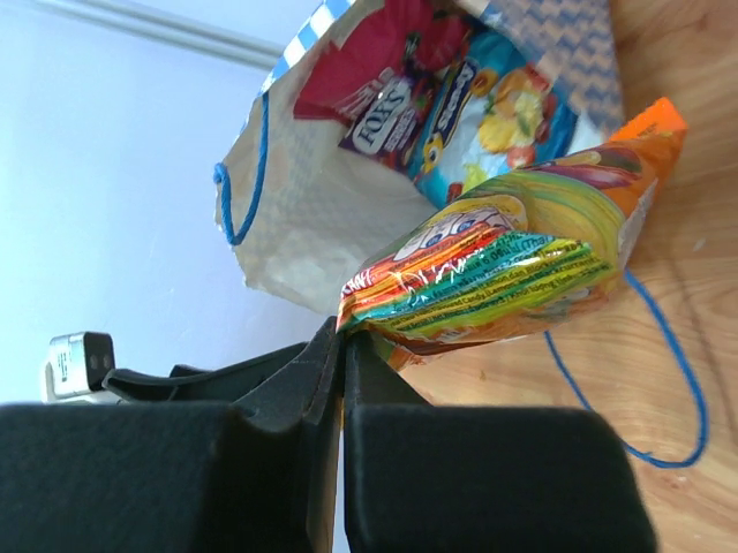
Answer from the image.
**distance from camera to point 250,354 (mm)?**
I'd say 638 mm.

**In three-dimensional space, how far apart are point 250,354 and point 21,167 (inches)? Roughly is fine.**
Just about 15 in.

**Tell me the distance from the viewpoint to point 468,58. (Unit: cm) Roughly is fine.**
43 cm, roughly.

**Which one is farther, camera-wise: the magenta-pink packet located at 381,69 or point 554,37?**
The magenta-pink packet located at 381,69 lies farther out.

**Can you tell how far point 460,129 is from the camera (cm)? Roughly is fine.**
Roughly 44 cm from the viewpoint.

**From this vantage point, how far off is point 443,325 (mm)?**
About 118 mm from the camera.

